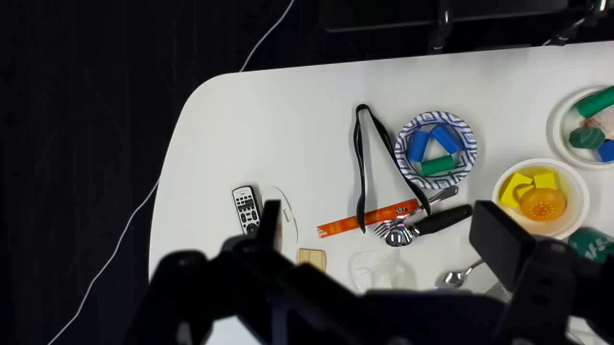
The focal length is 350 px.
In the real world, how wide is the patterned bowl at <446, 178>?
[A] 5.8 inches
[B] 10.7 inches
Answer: A
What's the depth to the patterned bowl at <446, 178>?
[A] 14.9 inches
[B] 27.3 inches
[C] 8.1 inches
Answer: B
